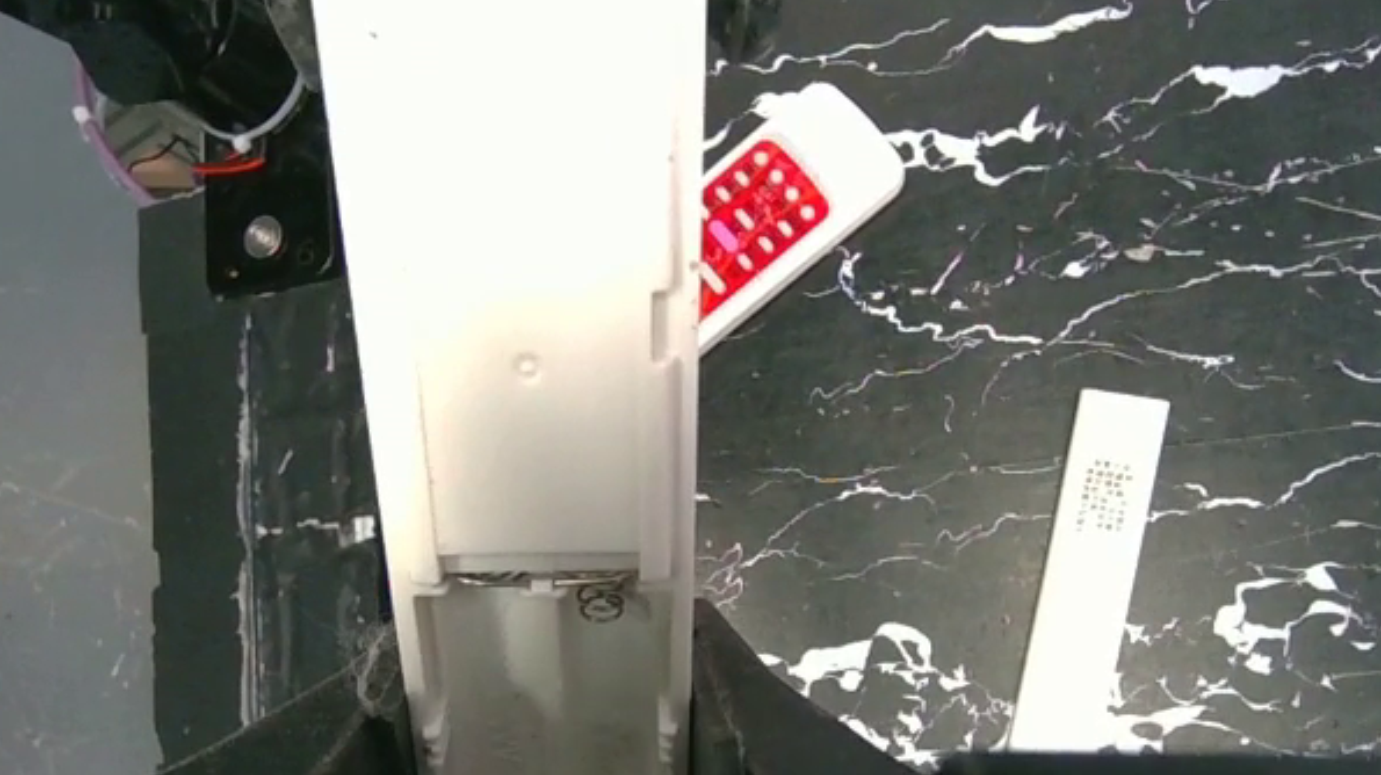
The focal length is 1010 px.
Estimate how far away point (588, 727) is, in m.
0.107
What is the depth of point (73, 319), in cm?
50.3
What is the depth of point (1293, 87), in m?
0.344
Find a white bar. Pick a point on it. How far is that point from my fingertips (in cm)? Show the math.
Where the fingertips would meet: at (563, 617), depth ≈ 14.9 cm
White bar: at (1117, 423), depth ≈ 35.0 cm
Ahead = object depth − fingertip depth = 35.0 − 14.9 = 20.1 cm
Right of the fingertips ≈ 18.3 cm
Down from the fingertips ≈ -4.3 cm
Distance = √(ahead² + right² + down²) = √(20.1² + 18.3² + (-4.3)²) = 27.5 cm
